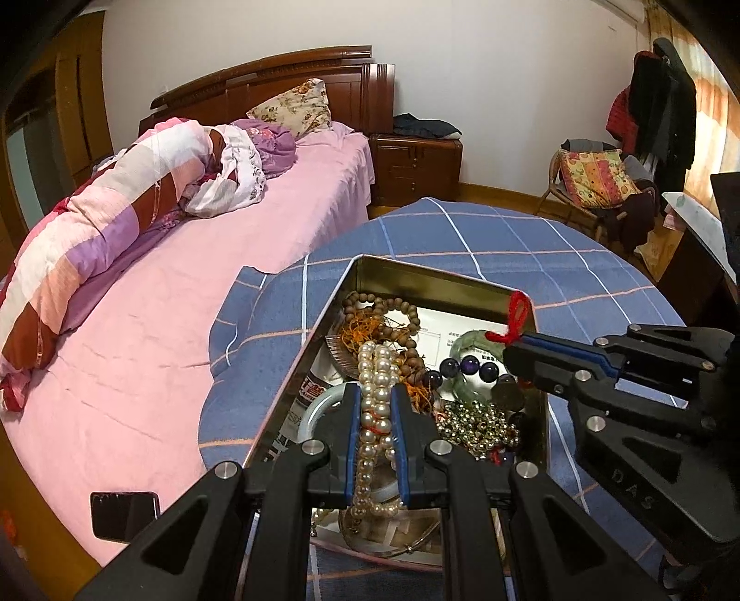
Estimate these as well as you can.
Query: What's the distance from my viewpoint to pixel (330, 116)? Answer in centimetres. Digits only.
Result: 128.3
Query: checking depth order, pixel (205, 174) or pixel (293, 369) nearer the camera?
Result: pixel (293, 369)
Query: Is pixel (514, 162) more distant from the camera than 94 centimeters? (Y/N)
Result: Y
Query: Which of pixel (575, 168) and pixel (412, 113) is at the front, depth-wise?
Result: pixel (575, 168)
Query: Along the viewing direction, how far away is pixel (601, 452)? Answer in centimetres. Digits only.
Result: 6.1
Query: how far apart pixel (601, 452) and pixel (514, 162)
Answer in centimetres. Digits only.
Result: 223.0
